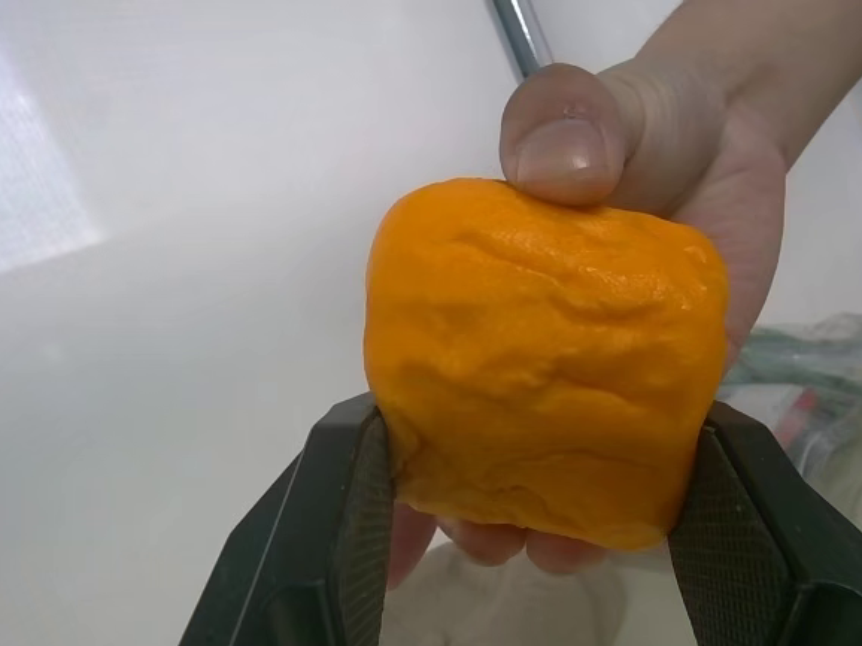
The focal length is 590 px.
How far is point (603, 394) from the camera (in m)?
0.079
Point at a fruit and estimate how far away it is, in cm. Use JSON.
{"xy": [546, 346], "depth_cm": 7.8}
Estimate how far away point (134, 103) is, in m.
0.495
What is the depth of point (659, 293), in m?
0.078
